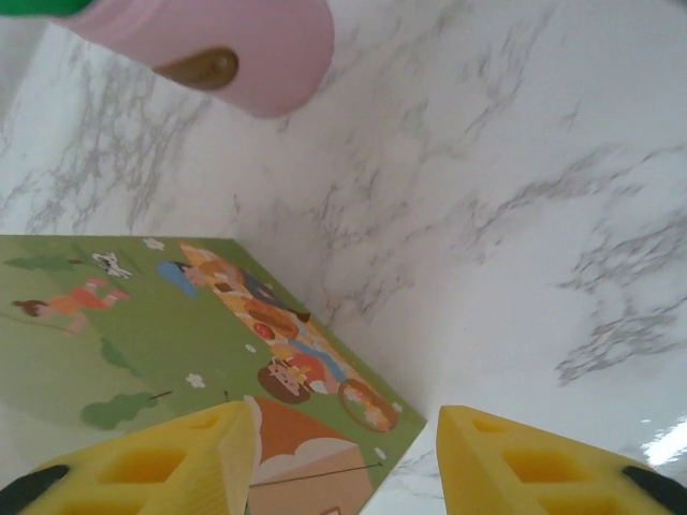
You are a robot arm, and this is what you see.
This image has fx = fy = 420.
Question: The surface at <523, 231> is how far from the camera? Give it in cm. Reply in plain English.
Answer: Roughly 25.2 centimetres from the viewpoint.

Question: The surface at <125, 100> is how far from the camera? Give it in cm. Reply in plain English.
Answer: Roughly 41.4 centimetres from the viewpoint.

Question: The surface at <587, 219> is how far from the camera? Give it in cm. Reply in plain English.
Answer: Roughly 23.7 centimetres from the viewpoint.

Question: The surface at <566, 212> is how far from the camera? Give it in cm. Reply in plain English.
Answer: Roughly 24.1 centimetres from the viewpoint.

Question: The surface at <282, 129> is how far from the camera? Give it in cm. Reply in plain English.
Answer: Roughly 32.9 centimetres from the viewpoint.

